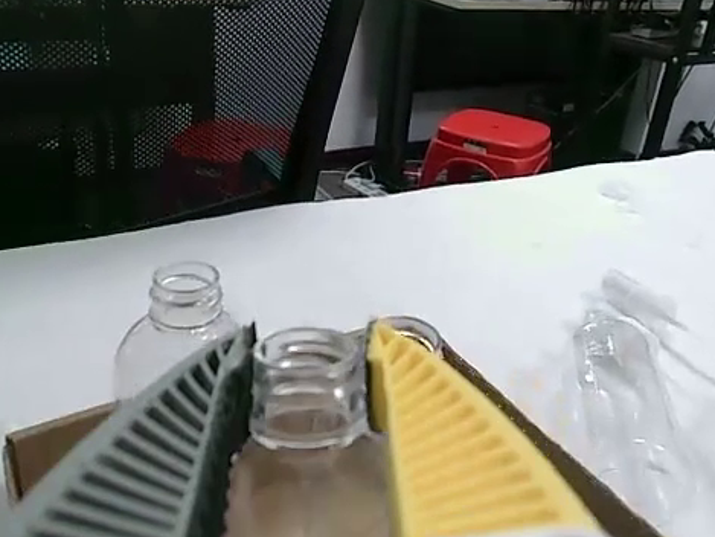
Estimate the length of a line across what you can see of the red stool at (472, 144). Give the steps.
True size ≈ 30.0 cm
Edge pixels: (426, 150), (549, 136)
Apparent size = √((549 − 426)² + (150 − 136)²) = 124 px
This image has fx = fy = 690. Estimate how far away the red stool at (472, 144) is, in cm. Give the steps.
Distance from the camera = focal length × true size / apparent size = 690 × 30.0 / 124 = 166.9 cm
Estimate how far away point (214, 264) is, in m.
0.386
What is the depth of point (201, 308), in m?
0.189
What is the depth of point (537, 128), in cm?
176.0
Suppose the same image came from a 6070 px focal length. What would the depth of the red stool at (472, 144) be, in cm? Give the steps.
Distance from the camera = focal length × true size / apparent size = 6070 × 30.0 / 124 = 1468.5 cm
